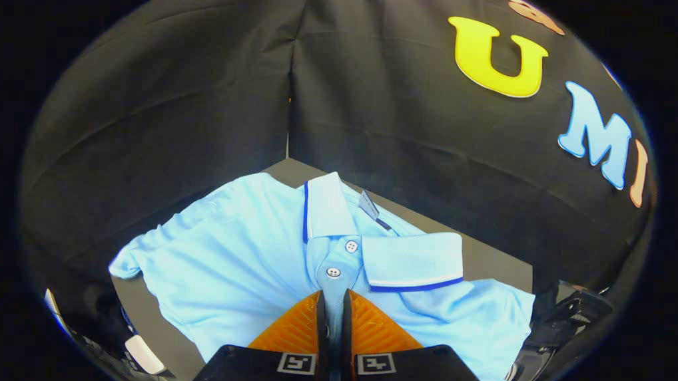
Input: Quick check: how far is the light blue polo shirt at [220, 262] from the dark table at [487, 255]? Answer in centimetres.
Output: 26.2
Input: 21 centimeters — is the light blue polo shirt at [220, 262] closer than that to the camera?
Output: yep
Input: What is the Euclidean distance between pixel [317, 232] and pixel [341, 254]? Answer in centimetres.
Output: 3.2
Input: In this photo, does the dark table at [487, 255] lie less than 10 centimeters from the point the shot was taken from?
Output: nope
Input: Taking pixel [317, 232] as the closer one, how much farther is pixel [399, 75]? Answer in centimetres.
Output: 37.1
Input: Find the distance between pixel [350, 304] and the camera. Answer in centimetres.
Output: 11.4
Input: Which is nearer in depth, pixel [357, 50] or pixel [464, 292]?
Output: pixel [464, 292]
Input: how far away is pixel [445, 143] from the camera in this shot
Answer in centimetres.
Output: 61.8
